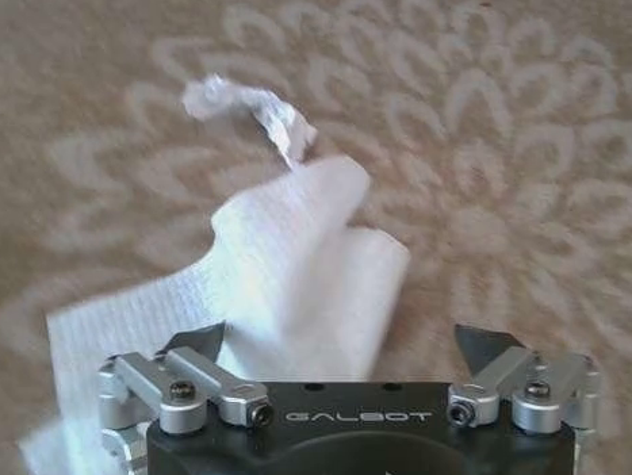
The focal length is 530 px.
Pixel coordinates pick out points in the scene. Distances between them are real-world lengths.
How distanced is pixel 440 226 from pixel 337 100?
0.104 metres

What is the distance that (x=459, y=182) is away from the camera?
298 millimetres

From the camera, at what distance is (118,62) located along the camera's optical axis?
1.050 feet

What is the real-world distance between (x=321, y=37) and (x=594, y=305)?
236 mm

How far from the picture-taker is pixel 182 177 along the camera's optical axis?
0.278 m

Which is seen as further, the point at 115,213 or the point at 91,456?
the point at 115,213

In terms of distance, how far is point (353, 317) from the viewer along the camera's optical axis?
235 mm

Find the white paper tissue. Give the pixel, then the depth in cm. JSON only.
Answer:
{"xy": [282, 279], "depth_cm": 23.2}

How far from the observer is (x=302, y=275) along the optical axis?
0.236 m

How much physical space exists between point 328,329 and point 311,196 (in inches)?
2.76

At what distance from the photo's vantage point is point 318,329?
228 millimetres

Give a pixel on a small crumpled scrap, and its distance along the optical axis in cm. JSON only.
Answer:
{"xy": [242, 104], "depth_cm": 29.9}

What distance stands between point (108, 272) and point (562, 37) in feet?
1.168

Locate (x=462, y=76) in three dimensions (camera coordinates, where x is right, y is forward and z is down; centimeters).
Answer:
(9.8, 35.0, -10.8)

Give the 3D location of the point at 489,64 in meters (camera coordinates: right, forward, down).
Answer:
(0.120, 0.361, -0.120)

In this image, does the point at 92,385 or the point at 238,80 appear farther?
the point at 238,80

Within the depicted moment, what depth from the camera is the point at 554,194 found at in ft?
0.987

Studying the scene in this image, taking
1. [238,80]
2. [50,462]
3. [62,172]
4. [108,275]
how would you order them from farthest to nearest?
[238,80] > [62,172] > [108,275] > [50,462]

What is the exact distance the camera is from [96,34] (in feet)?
1.089
